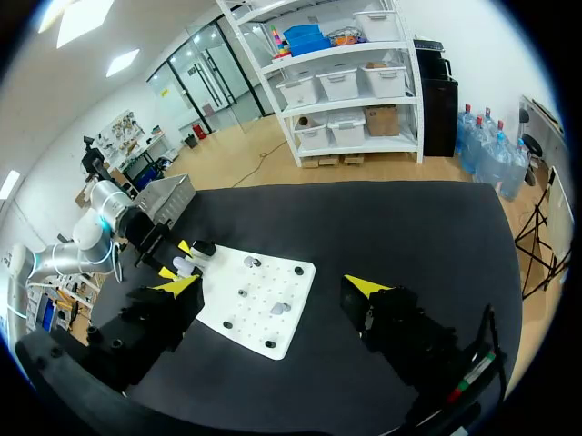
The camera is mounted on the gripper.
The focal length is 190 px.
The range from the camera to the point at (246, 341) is 9.3 in.
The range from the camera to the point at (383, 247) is 10.4 in.
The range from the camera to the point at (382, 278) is 9.2 in.
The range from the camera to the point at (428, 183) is 11.8 in.
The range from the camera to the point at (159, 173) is 140.6 in.
